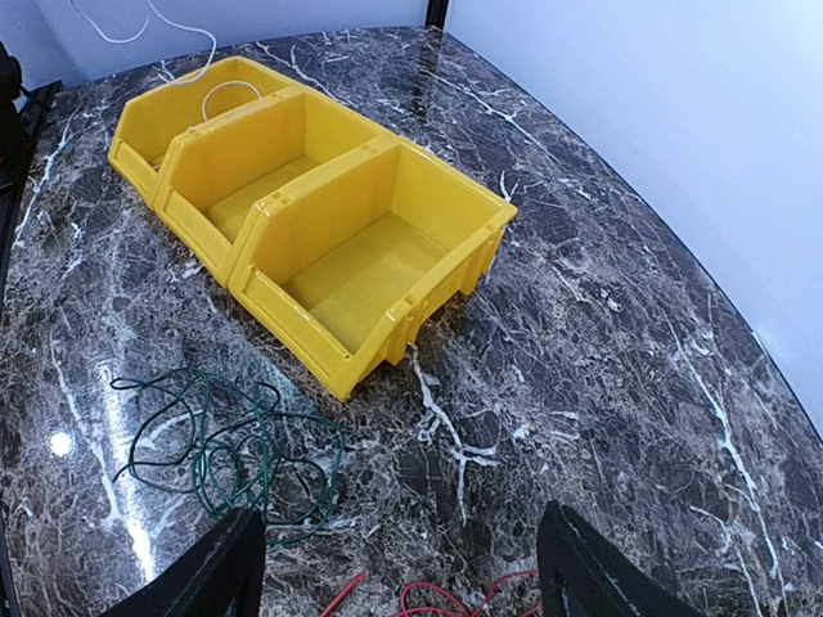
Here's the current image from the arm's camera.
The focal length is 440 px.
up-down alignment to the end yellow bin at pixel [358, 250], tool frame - 2.6 centimetres down.
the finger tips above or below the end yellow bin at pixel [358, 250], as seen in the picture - Below.
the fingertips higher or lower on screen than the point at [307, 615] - Higher.
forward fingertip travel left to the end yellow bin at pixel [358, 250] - 29.0 centimetres.
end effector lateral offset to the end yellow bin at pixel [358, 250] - 3.6 centimetres left.
